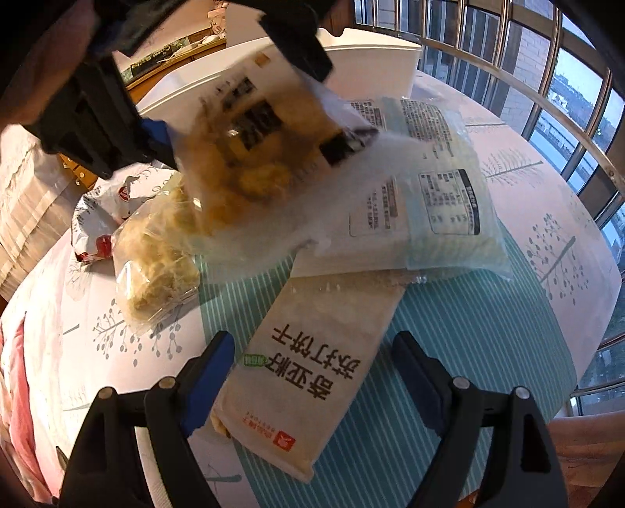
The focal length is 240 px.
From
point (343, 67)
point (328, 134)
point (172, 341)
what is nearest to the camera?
point (328, 134)

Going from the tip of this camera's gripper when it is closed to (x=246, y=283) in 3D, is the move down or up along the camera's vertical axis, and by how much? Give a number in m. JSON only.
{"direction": "up", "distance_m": 0.028}

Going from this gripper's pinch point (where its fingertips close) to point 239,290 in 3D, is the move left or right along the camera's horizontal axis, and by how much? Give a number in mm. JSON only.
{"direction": "left", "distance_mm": 45}

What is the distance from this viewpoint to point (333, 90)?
0.623 ft

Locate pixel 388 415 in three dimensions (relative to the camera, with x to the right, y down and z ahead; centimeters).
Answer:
(3.6, 7.2, 9.7)

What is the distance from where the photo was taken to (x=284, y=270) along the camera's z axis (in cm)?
14.0

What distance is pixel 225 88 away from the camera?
0.08 meters

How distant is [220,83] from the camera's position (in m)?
0.08

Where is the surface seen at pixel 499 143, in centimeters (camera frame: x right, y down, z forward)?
(22.0, -14.7, 18.9)

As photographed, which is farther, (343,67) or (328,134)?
(343,67)

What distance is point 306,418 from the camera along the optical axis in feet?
0.33

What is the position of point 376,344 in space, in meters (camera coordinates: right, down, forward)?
(0.032, 0.039, 0.114)

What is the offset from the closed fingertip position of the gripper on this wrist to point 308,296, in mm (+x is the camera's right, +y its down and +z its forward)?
(-4, -22, 1)

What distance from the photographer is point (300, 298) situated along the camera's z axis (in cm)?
13.0

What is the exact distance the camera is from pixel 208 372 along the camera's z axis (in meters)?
0.08

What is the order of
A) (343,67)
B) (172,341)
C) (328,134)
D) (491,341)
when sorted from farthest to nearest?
(343,67) > (172,341) > (491,341) > (328,134)

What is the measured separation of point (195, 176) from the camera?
0.291 feet

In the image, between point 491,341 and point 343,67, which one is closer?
point 491,341

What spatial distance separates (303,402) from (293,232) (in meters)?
0.08

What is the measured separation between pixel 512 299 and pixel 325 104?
15.2 centimetres

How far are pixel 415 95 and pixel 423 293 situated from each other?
0.941ft

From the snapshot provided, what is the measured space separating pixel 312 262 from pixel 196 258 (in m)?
0.08

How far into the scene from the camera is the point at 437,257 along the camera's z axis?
0.417ft

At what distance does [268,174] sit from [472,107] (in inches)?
14.05

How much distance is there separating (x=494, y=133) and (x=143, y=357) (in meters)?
0.42

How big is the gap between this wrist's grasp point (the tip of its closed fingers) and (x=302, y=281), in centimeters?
3.1
